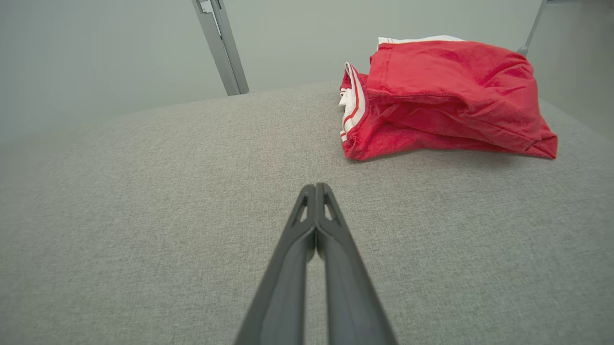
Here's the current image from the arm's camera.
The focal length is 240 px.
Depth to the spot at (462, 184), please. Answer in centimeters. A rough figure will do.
The spot at (462, 184) sits about 19 cm away.
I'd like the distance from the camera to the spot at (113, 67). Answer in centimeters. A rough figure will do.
It's roughly 62 cm from the lens.
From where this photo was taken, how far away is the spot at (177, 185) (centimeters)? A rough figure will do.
24 cm.
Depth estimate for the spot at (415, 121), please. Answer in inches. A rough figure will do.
Roughly 9 in from the viewpoint.
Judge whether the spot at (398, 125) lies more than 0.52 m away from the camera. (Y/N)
N
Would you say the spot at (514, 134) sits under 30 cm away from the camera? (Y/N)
Y
